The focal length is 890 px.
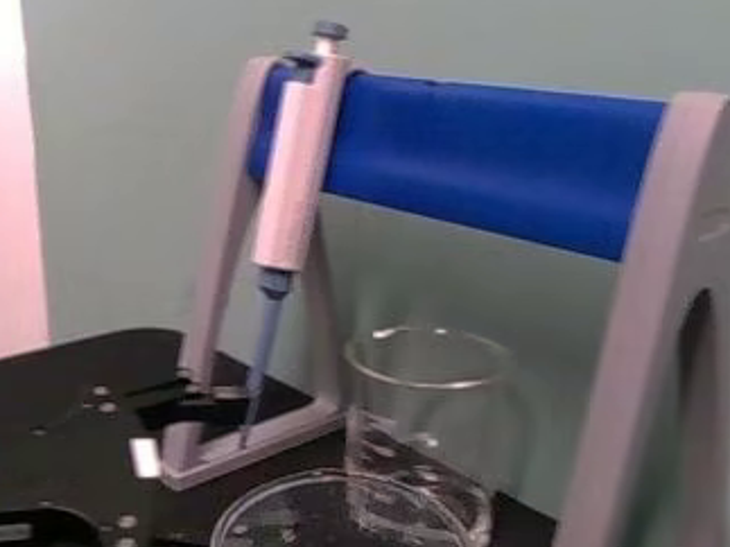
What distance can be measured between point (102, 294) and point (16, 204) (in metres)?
0.17

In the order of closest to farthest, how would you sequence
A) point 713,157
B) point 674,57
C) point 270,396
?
point 713,157 < point 674,57 < point 270,396

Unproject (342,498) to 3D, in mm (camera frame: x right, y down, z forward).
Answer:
(-5, 44, 172)

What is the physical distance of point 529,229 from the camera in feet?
1.36

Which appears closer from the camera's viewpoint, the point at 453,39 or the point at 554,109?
the point at 554,109

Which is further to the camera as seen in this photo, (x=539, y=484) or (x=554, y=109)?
(x=539, y=484)

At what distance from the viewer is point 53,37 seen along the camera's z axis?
3.085 feet

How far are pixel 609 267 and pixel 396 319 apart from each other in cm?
18.1

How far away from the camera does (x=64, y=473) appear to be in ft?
1.10

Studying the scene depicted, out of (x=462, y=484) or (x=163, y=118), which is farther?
(x=163, y=118)

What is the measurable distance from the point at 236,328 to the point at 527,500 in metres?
0.31

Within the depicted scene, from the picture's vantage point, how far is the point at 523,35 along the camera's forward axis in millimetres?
522

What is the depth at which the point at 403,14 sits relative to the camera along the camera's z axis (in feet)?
1.92

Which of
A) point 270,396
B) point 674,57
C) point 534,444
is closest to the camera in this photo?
point 674,57

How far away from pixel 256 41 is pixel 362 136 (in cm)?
24.7

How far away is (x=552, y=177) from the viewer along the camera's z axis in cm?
40.8

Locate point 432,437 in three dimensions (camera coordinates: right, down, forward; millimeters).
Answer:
(36, 88, 481)

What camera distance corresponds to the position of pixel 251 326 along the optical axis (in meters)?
0.77

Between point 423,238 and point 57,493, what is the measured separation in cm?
34.3

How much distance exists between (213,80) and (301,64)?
0.28 metres

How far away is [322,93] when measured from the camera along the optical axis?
48.3 cm

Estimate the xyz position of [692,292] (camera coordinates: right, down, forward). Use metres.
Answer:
(0.135, 0.008, 0.380)

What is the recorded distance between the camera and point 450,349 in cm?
54.5
